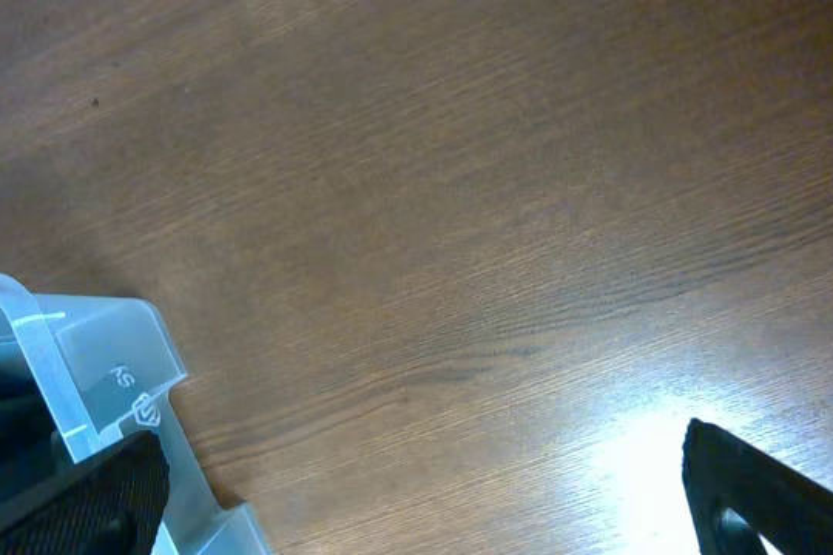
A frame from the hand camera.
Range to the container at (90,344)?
Estimated at 271 millimetres.
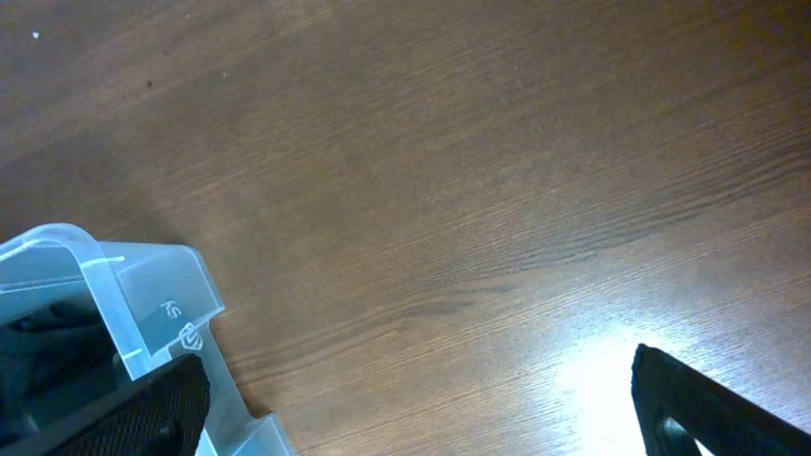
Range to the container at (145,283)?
Estimated at 268 millimetres.
